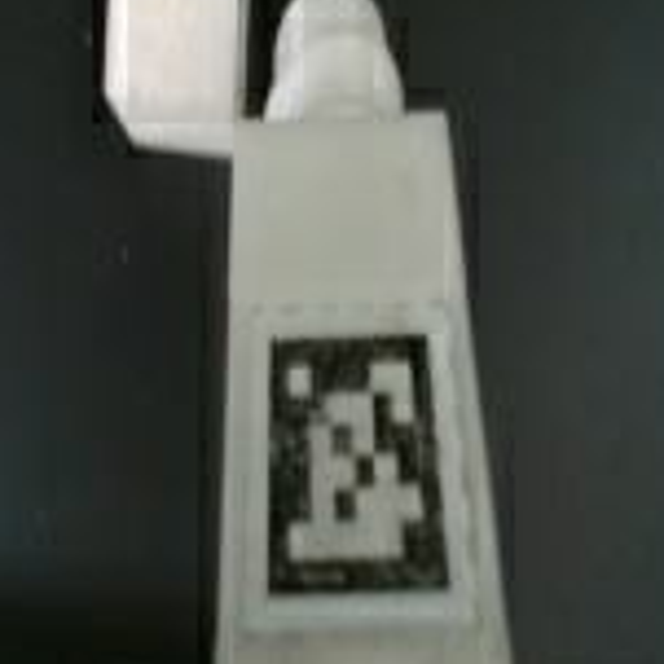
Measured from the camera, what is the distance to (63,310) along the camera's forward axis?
193 millimetres

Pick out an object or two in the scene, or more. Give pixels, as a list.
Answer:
- held leg [349,450]

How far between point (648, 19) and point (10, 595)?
0.205m

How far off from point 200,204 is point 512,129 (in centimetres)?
9.2

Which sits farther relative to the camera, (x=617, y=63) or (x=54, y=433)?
(x=617, y=63)

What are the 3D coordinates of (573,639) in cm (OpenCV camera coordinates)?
(6.7, 4.8, 19.4)

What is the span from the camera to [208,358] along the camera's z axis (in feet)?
0.636

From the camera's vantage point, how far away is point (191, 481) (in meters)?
0.190

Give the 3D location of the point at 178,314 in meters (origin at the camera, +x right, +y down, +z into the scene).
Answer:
(-0.043, -0.003, 0.195)

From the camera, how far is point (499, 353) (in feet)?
0.656

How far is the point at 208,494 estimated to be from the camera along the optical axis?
190 mm

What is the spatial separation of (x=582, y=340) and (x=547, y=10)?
2.21 inches

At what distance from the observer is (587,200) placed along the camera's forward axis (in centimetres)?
20.6

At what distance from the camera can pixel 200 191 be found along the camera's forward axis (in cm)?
19.8

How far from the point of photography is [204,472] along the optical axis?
19.1cm

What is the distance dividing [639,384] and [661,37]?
0.195ft
